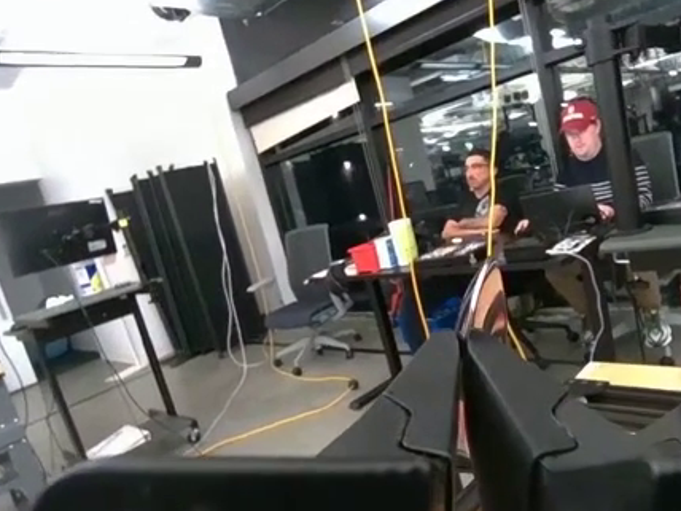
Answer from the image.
Prompt: How much deeper does the spot at (69, 31) sit in the image than the spot at (156, 483) (m)?
Response: The spot at (69, 31) sits 3.98 meters further back.

Prompt: I'm checking: the spot at (27, 255) further than 6 meters from the camera? Return a boolean.
Response: false

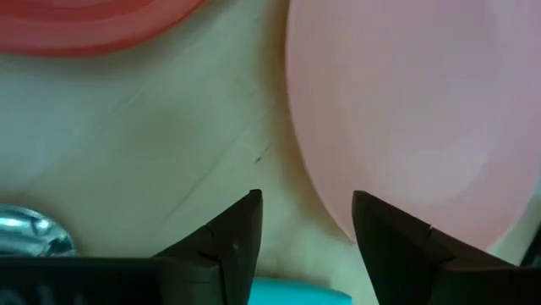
Prompt: I'm checking: the spot at (441, 120) further than 0.42 meters from the camera? Return a boolean.
Response: false

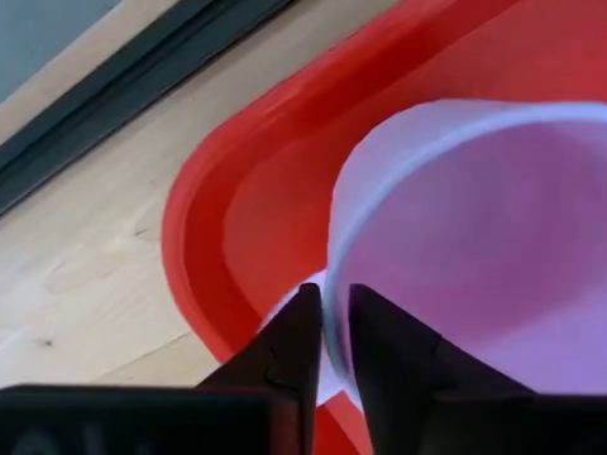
Prompt: I'm checking: the spot at (455, 87) further than 0.12 meters from the camera? Return a boolean.
Response: true

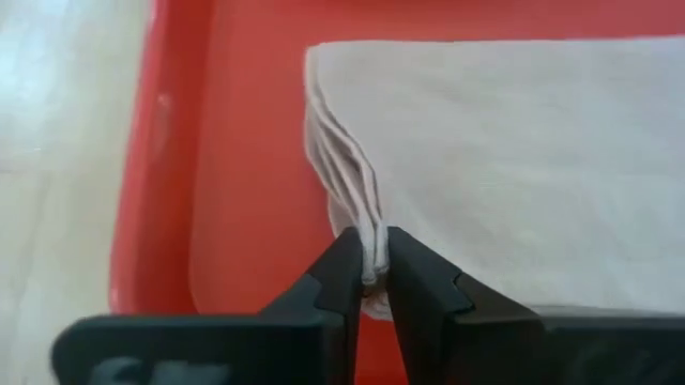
Prompt: I'm checking: the spot at (301, 221) further than 0.095 meters from the camera? Return a boolean.
Response: true

